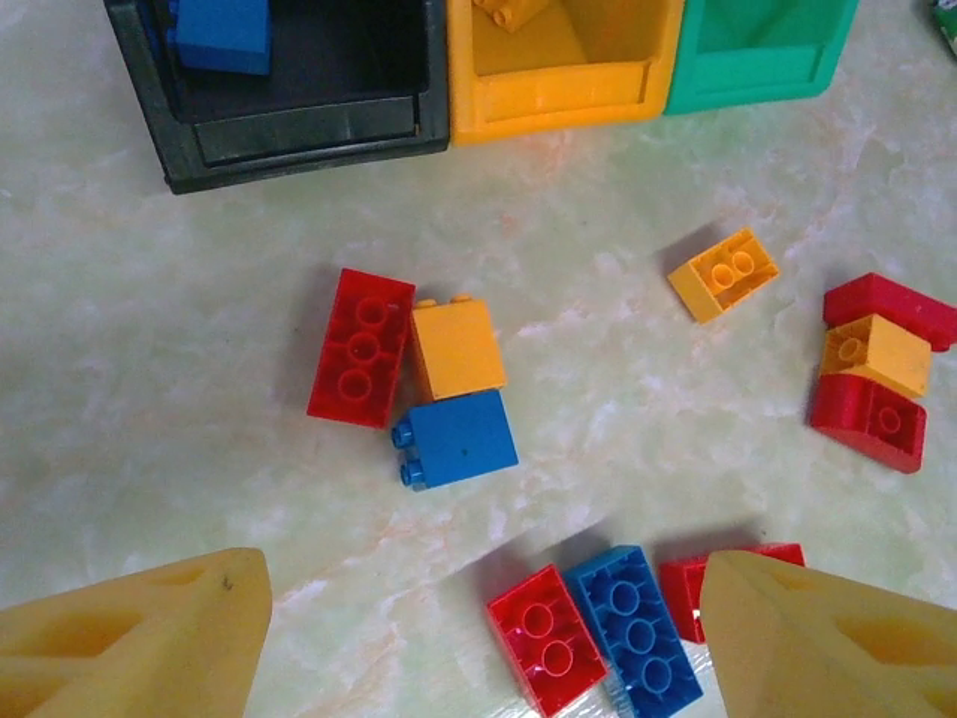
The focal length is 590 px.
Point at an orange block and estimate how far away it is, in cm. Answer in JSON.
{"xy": [456, 349], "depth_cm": 24.2}
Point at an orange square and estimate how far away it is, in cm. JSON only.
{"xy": [875, 355], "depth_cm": 30.0}
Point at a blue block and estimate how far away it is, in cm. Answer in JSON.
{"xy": [456, 437], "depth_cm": 23.2}
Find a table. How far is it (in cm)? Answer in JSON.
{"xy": [181, 450], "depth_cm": 23.3}
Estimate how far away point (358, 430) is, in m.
0.25
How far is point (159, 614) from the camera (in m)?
0.07
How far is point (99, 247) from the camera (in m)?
0.24
